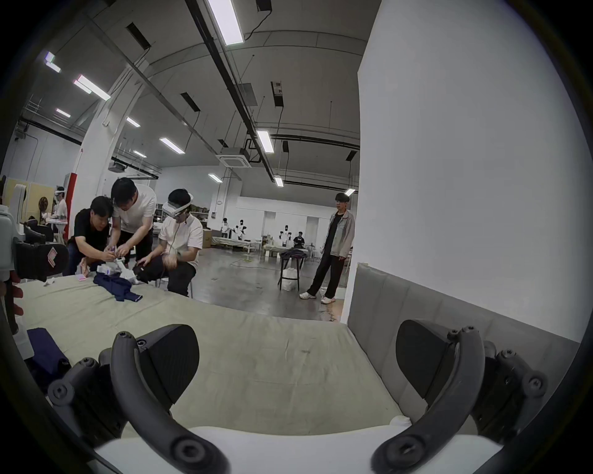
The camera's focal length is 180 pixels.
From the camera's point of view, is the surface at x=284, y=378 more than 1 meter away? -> No.
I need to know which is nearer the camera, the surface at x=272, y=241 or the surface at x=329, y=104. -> The surface at x=329, y=104.
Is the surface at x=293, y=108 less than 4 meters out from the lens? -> No.
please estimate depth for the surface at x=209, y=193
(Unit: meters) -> 8.98 meters.
